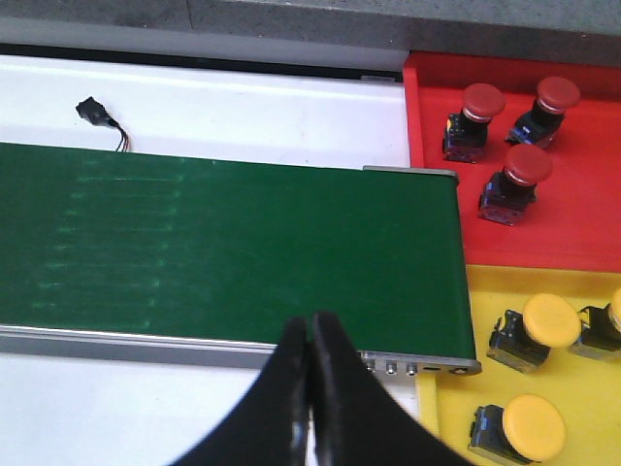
- pixel column 598, row 423/pixel column 255, row 36 farther from lens: Pixel column 255, row 36
- pixel column 476, row 315/pixel column 120, row 98 farther from lens: Pixel column 120, row 98
- pixel column 571, row 324/pixel column 39, row 77 farther from lens: Pixel column 39, row 77
